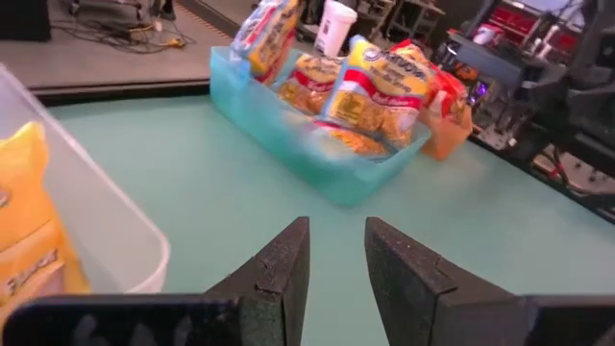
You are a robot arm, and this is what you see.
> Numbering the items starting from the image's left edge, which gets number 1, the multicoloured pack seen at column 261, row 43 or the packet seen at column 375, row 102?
The multicoloured pack.
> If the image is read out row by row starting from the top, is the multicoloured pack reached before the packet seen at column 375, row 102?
Yes.
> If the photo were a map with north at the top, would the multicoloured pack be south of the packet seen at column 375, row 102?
No.
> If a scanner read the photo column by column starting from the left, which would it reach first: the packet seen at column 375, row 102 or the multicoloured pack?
The multicoloured pack.
